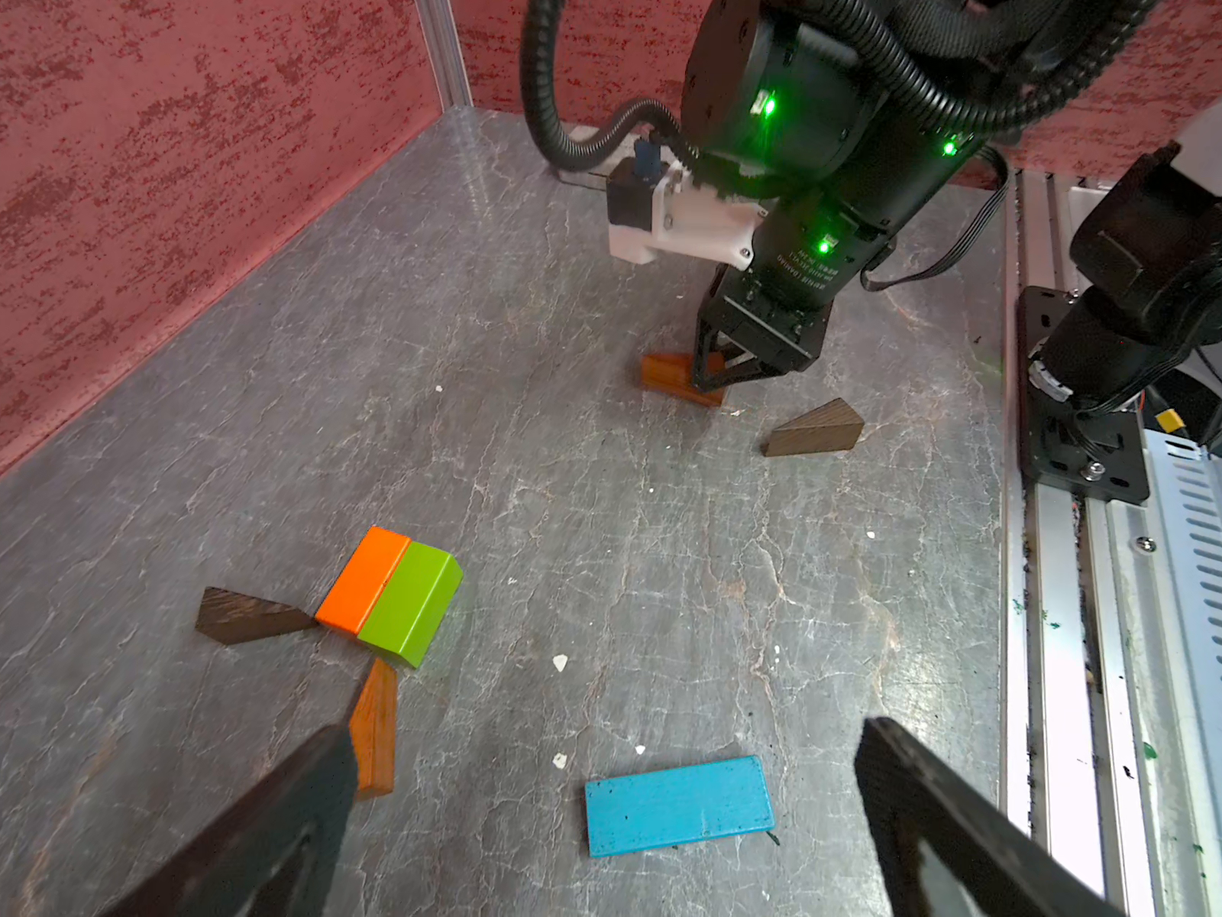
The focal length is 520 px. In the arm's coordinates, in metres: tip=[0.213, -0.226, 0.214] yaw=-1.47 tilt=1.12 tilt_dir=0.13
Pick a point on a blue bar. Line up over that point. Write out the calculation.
Blue bar: at (654, 810)
Going straight down, the gripper lands at: (632, 826)
Gap right in the picture ≈ 0.011 m
Gap up in the picture ≈ 0.006 m
Picture right, in the arm's axes = (cos(yaw), sin(yaw)) = (cos(-1.47), sin(-1.47)) = (0.101, -0.995)
Picture up, in the arm's axes = (-sin(yaw), cos(yaw)) = (0.995, 0.101)
Move = gap right × picture right + gap up × picture up = 0.011 × (0.101, -0.995) + 0.006 × (0.995, 0.101) = (0.007, -0.010) m
Goal = tip + move = (0.213, -0.226) + (0.007, -0.010) = (0.220, -0.236) m
Distance to move = √(0.007² + (-0.010)²) = 0.012 m
Already lined up (within 0.02 m)? 0.012 < 0.02, so yes
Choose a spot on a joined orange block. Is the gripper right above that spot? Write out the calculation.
Joined orange block: at (354, 594)
Going straight down, the gripper lands at: (632, 826)
Gap right in the picture ≈ -0.161 m
Gap up in the picture ≈ 0.107 m
Picture right, in the arm's axes = (cos(yaw), sin(yaw)) = (cos(-1.47), sin(-1.47)) = (0.101, -0.995)
Picture up, in the arm's axes = (-sin(yaw), cos(yaw)) = (0.995, 0.101)
Move = gap right × picture right + gap up × picture up = -0.161 × (0.101, -0.995) + 0.107 × (0.995, 0.101) = (0.090, 0.171) m
Goal = tip + move = (0.213, -0.226) + (0.090, 0.171) = (0.303, -0.055) m
Distance to move = √(0.090² + 0.171²) = 0.193 m
Lined up (within 0.02 m)? 0.193 ≥ 0.02, so no
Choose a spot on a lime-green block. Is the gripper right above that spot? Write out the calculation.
Lime-green block: at (400, 628)
Going straight down, the gripper lands at: (632, 826)
Gap right in the picture ≈ -0.129 m
Gap up in the picture ≈ 0.086 m
Picture right, in the arm's axes = (cos(yaw), sin(yaw)) = (cos(-1.47), sin(-1.47)) = (0.101, -0.995)
Picture up, in the arm's axes = (-sin(yaw), cos(yaw)) = (0.995, 0.101)
Move = gap right × picture right + gap up × picture up = -0.129 × (0.101, -0.995) + 0.086 × (0.995, 0.101) = (0.073, 0.137) m
Goal = tip + move = (0.213, -0.226) + (0.073, 0.137) = (0.286, -0.089) m
Distance to move = √(0.073² + 0.137²) = 0.155 m
Lined up (within 0.02 m)? 0.155 ≥ 0.02, so no
